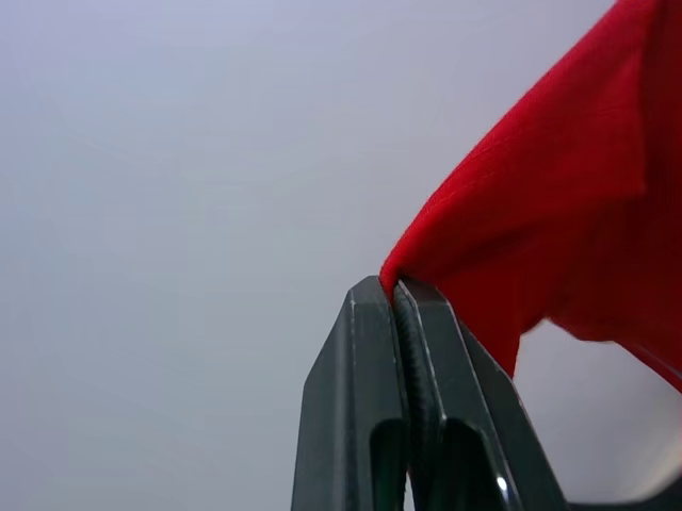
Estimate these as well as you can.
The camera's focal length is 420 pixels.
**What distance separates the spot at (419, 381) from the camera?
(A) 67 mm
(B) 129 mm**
A

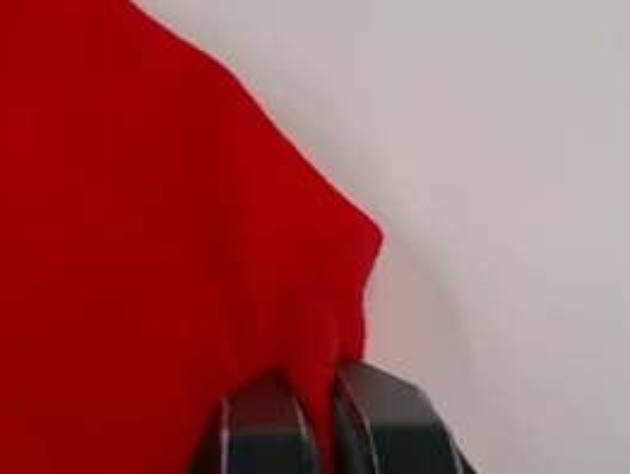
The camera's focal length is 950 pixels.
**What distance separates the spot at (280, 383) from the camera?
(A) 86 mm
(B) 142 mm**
A

